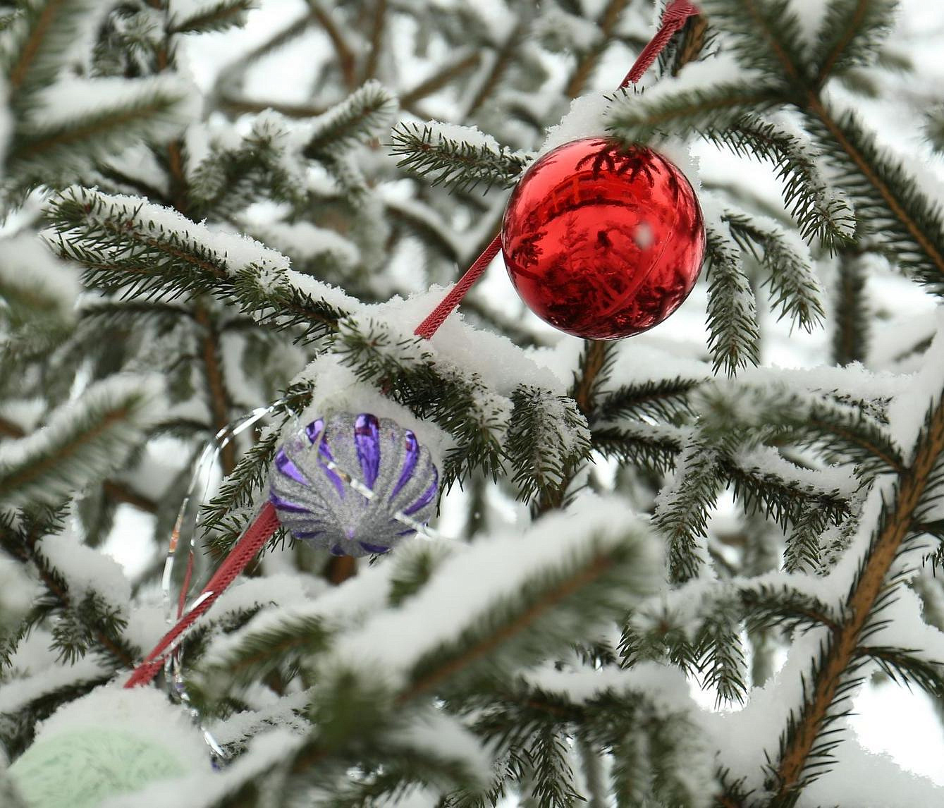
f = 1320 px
the red christmas ball ornament at 603,238 z distance from camera (m) = 0.492
gripper opening for the red christmas ball ornament at 603,238 (m) = 0.074
width (the purple and silver ornament at 354,484) (m) = 0.062
